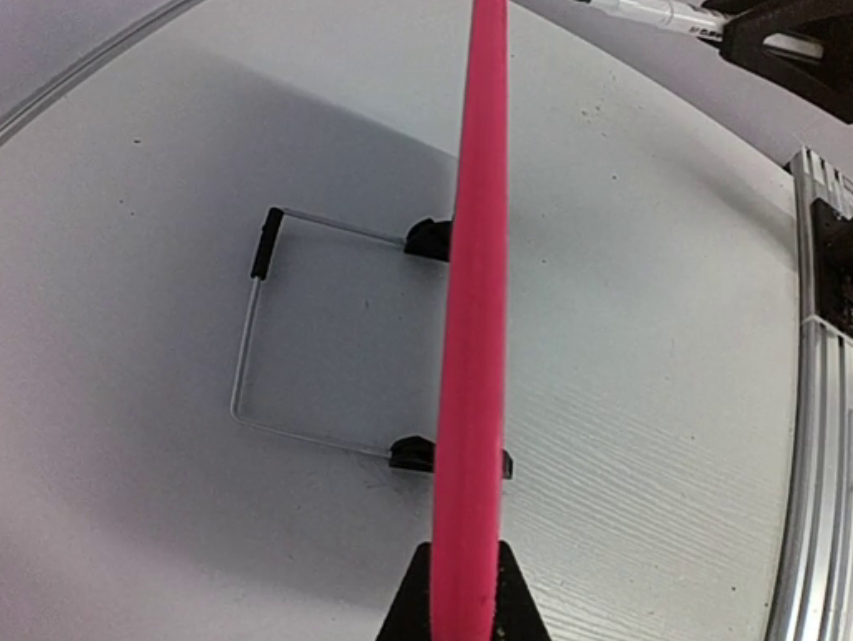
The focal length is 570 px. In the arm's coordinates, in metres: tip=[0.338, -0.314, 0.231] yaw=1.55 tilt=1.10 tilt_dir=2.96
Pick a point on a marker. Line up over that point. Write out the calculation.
Marker: at (666, 14)
Spot straight below the gripper: (346, 602)
Gap right in the picture ≈ 0.052 m
Gap up in the picture ≈ 0.147 m
Picture right, in the arm's axes = (cos(yaw), sin(yaw)) = (cos(1.55), sin(1.55)) = (0.021, 1.000)
Picture up, in the arm's axes = (-sin(yaw), cos(yaw)) = (-1.000, 0.021)
Move = gap right × picture right + gap up × picture up = 0.052 × (0.021, 1.000) + 0.147 × (-1.000, 0.021) = (-0.146, 0.055) m
Target = tip + move = (0.338, -0.314) + (-0.146, 0.055) = (0.192, -0.259) m
Length of the move = √((-0.146)² + 0.055²) = 0.156 m
Lined up before the move (within 0.02 m)? 0.156 ≥ 0.02, so no
